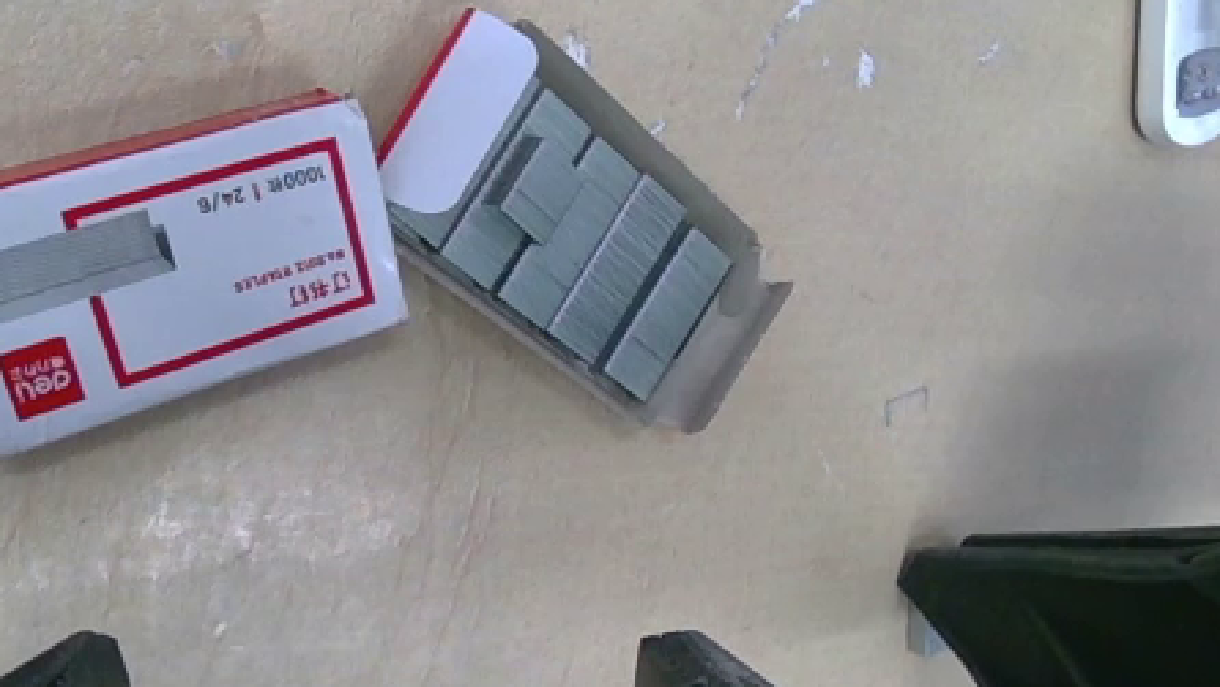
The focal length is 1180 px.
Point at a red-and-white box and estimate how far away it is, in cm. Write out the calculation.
Pixel: (151, 264)
Edges: (124, 142), (205, 386)
Size in the image = √((205 − 124)² + (386 − 142)²) = 257 px
Actual size ≈ 3.7 cm
Depth = focal length × actual size / size in the image = 1180 × 3.7 / 257 = 17.0 cm
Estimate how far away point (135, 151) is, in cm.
16.8
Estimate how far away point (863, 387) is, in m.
0.27
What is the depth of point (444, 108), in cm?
18.8
